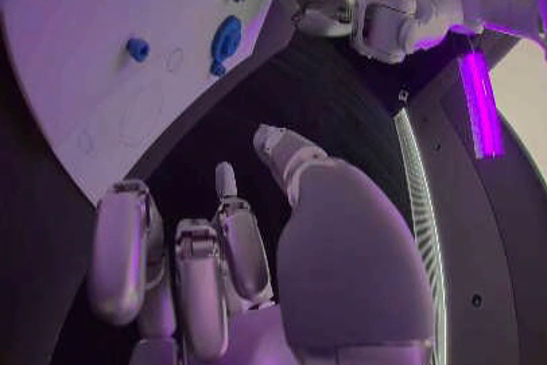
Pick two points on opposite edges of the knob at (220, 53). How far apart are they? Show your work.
True size ≈ 8.0 cm
Edges: (212, 73), (236, 18)
Size in the image = √((236 - 212)² + (73 - 18)²) = 60 px
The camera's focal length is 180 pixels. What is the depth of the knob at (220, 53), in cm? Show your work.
Depth = focal length × true size / size in the image = 180 × 8.0 / 60 = 24.0 cm
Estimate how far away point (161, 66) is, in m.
0.15
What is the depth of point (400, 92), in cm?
245.8
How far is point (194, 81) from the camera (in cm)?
23.5
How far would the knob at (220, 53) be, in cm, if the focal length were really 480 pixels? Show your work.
Depth = focal length × true size / size in the image = 480 × 8.0 / 60 = 64.0 cm
